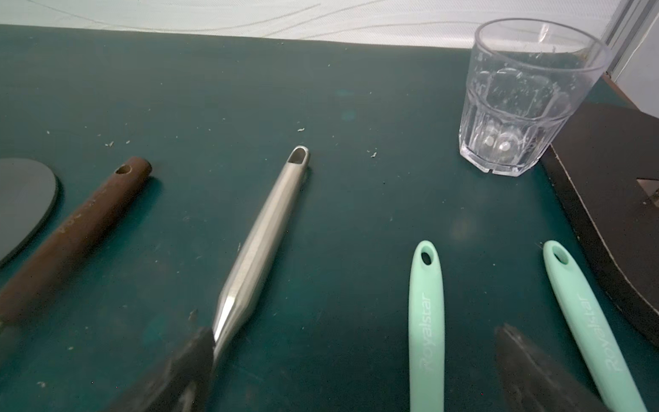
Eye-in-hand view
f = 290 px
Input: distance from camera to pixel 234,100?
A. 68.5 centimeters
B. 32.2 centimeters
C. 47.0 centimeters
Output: B
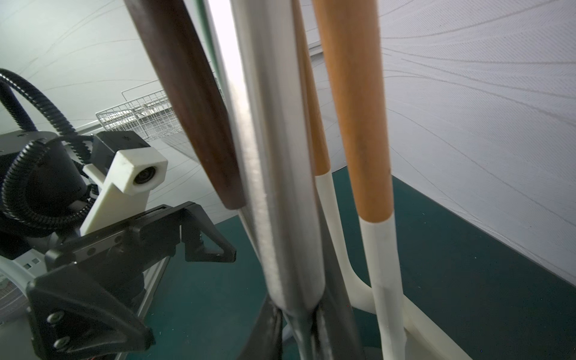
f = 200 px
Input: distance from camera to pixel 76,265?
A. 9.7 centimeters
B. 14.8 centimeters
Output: B
